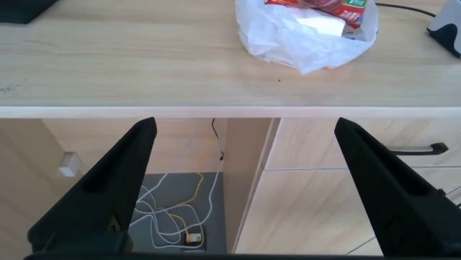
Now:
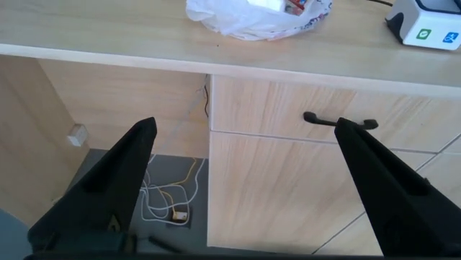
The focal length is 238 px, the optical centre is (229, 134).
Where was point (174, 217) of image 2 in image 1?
[188, 239]
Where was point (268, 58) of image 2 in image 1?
[340, 92]
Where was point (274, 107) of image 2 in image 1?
hidden
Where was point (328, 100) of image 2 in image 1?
[401, 130]
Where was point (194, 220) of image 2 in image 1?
[209, 241]
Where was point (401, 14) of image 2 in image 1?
[453, 25]
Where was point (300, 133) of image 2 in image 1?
hidden
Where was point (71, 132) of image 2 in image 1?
[62, 162]
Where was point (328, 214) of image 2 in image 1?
[362, 227]
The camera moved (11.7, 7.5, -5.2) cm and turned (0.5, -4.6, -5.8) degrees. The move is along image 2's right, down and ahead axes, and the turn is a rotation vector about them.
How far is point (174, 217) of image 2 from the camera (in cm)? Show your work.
Match in image 1: (188, 239)
Lens distortion: small
Without the rotation = (188, 239) rotated by (-0.5, 4.6, 5.8) degrees = (197, 236)
Parallax in x = 197 - 174 = 23 px
Pixels from centre = 197 - 229 = -32 px
Depth = (focal length * move right - pixels from centre * move ahead) / parallax = (238 * 11.7 - (-32) * (-5.2)) / 23 = (2784.6 - 166.4) / 23 = 2618.2 / 23 = 113.8 cm
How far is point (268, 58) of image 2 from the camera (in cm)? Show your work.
Match in image 1: (340, 92)
Lens distortion: small
Without the rotation = (340, 92) rotated by (-0.5, 4.6, 5.8) degrees = (368, 105)
Parallax in x = 368 - 268 = 100 px
Pixels from centre = 368 - 229 = 139 px
Depth = (focal length * move right - pixels from centre * move ahead) / parallax = (238 * 11.7 - 139 * (-5.2)) / 100 = (2784.6 - (-722.8)) / 100 = 3507.4 / 100 = 35.1 cm
